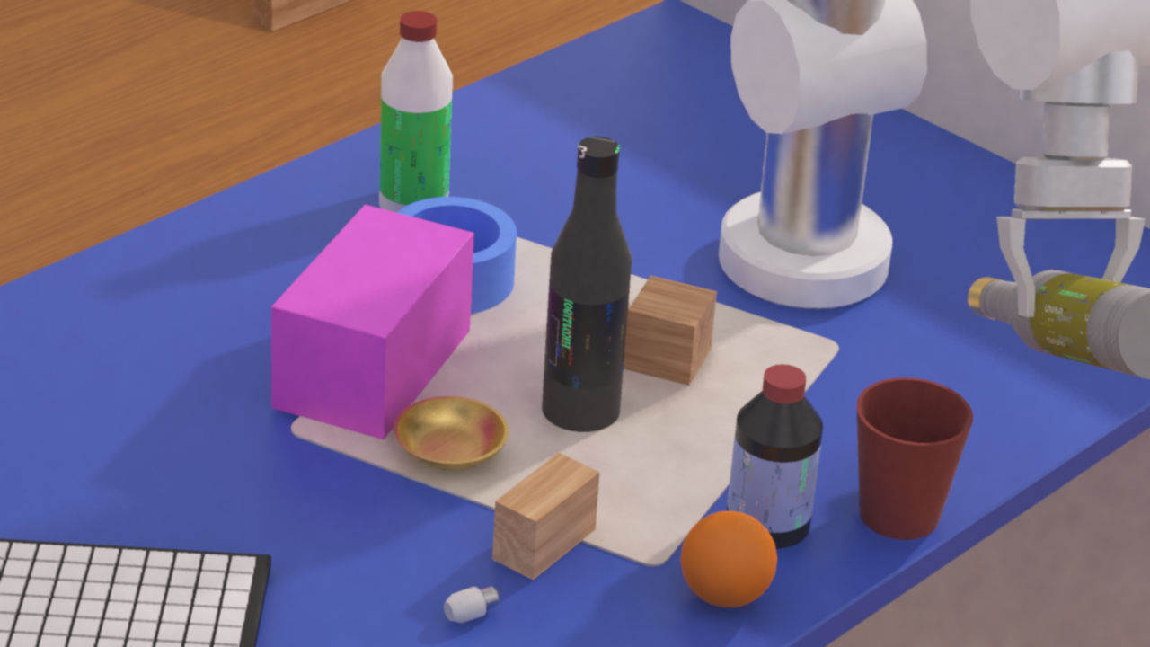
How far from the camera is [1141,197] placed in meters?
2.377

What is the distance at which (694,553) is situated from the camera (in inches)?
74.72

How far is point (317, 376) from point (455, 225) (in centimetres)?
26.0

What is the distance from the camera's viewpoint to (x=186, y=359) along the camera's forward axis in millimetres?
2141

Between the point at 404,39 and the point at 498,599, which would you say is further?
the point at 404,39

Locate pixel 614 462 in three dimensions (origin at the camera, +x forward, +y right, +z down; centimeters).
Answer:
(205.8, 2.9, 10.3)

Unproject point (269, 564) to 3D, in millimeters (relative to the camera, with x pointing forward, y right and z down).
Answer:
(1920, -212, 167)

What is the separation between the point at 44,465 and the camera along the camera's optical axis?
2.019 m

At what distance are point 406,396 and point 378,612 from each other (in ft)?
0.769

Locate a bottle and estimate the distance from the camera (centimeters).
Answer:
[777, 456], 193.9 centimeters

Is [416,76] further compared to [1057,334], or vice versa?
[416,76]

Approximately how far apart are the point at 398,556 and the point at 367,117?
6.999ft

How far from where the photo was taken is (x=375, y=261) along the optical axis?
6.883 ft

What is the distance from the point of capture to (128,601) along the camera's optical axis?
187.3 centimetres

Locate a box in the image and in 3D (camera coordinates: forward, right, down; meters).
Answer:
[371,321], at (2.030, -0.149, -0.002)

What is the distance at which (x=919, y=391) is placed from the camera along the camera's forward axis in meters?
2.009

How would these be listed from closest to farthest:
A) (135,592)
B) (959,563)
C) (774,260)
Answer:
(135,592)
(774,260)
(959,563)

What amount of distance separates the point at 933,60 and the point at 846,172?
31.5 centimetres

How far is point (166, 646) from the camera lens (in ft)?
6.021
